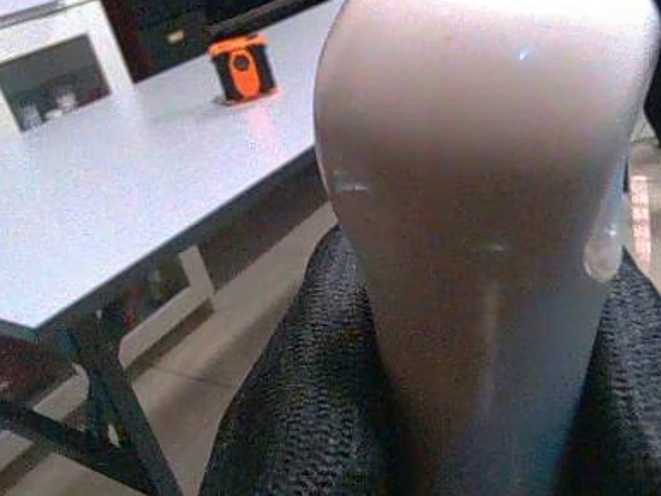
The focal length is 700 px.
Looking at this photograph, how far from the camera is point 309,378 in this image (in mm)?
64

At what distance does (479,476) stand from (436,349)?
0.01 meters

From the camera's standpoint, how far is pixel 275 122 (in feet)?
2.71

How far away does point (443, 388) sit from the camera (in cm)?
5.9

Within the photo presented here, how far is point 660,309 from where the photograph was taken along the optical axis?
0.07 meters

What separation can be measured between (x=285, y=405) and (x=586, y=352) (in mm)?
26

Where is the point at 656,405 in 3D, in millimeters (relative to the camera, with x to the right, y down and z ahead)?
(28, 14, 59)

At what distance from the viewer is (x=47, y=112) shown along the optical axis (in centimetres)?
140.0

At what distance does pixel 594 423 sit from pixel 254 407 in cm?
3.1

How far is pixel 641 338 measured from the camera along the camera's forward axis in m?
0.06

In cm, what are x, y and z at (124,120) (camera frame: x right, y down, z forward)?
(-29.4, -18.3, 103.1)

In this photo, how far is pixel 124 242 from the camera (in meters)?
0.63

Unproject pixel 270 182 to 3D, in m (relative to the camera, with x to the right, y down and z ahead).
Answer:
(-0.057, -0.064, 0.690)

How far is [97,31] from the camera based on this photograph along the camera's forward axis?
1.43 m

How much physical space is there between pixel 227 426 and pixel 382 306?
0.02 metres

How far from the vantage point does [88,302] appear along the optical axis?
0.57 meters
